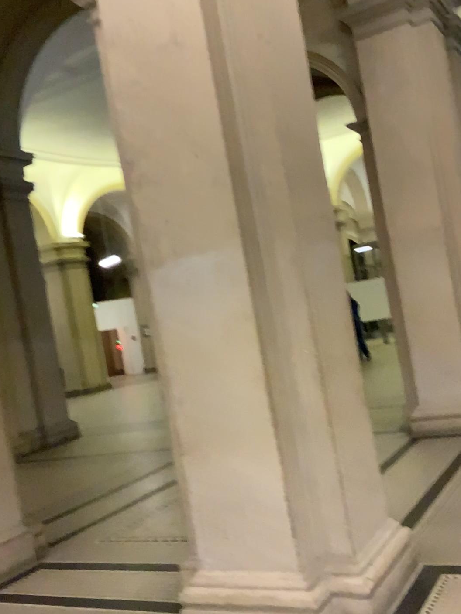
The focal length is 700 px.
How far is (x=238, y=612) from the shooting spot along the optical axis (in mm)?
3173

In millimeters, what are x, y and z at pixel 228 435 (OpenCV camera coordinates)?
(-9, 588, 3185)

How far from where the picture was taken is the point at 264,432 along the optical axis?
10.2 feet

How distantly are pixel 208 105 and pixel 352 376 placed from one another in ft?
4.75

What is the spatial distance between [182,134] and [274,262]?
0.72 meters

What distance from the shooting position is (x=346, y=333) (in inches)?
136

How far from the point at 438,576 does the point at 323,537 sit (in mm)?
714

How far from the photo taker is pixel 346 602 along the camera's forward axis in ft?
10.0

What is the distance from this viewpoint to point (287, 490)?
309 cm

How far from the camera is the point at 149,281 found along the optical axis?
348 cm

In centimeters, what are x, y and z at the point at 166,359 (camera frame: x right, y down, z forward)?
(-32, 27, 348)

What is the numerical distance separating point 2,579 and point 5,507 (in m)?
0.46

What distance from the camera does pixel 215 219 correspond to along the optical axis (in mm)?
3152

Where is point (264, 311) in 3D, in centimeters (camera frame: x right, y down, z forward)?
(16, 2, 321)

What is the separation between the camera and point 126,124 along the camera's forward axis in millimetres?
3337

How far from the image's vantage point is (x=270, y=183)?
3198mm

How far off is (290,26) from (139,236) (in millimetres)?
1276

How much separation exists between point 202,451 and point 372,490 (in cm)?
83
